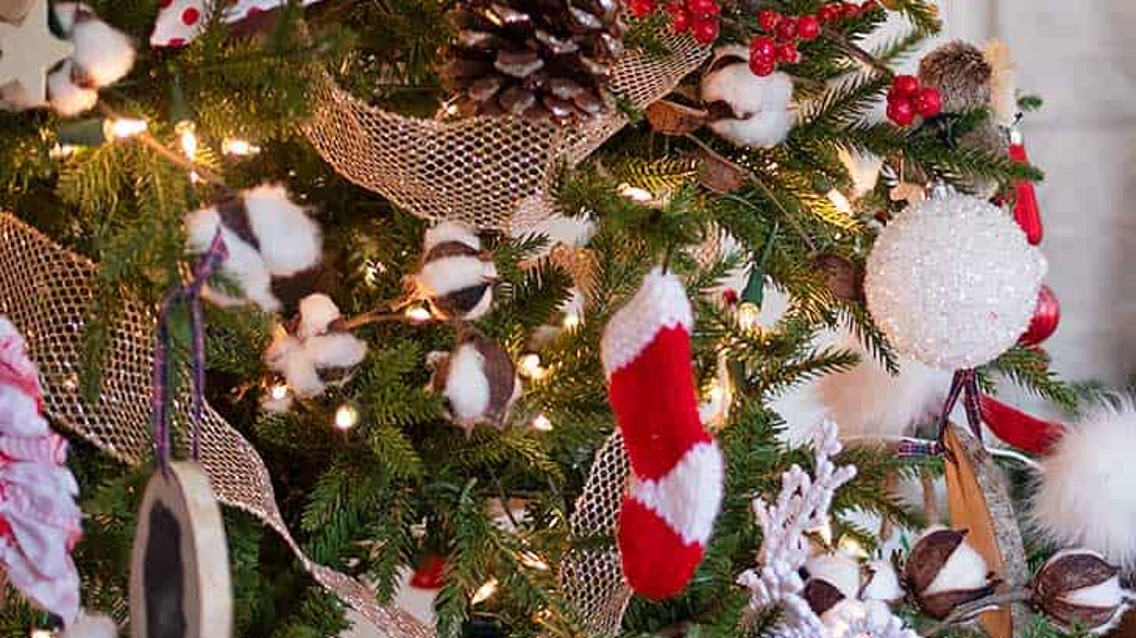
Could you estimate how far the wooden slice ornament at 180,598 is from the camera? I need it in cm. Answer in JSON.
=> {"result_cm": 110.6}
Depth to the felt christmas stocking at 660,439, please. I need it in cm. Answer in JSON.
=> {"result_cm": 120.7}
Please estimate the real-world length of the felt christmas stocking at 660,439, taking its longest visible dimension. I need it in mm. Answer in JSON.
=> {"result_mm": 142}
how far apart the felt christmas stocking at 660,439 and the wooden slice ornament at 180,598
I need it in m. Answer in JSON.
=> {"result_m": 0.220}
